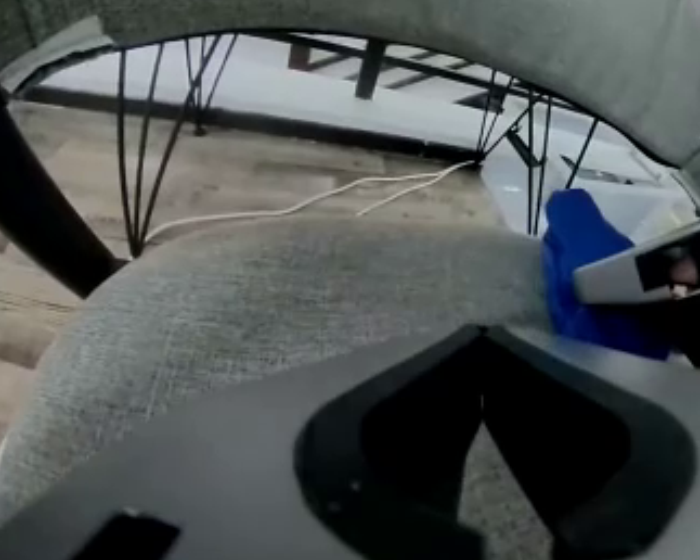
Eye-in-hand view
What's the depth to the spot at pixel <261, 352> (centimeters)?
15.6 cm
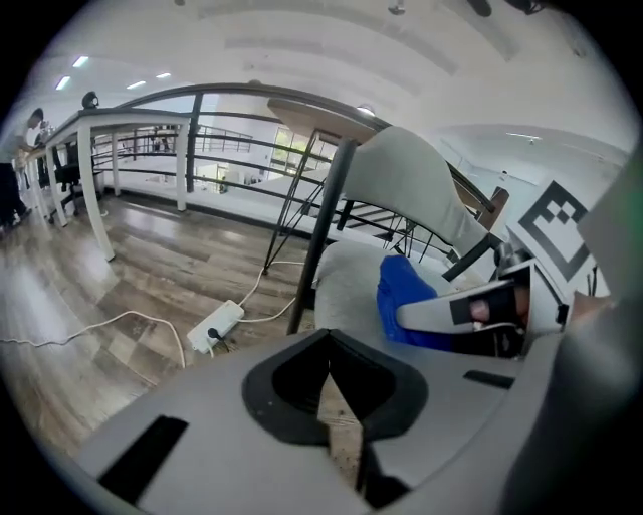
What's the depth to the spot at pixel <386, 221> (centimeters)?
267.6 cm
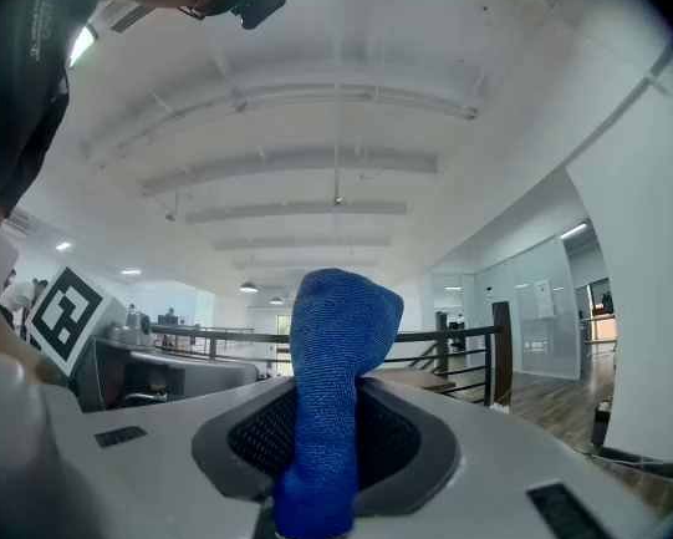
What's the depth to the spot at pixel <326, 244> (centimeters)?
533.5 cm
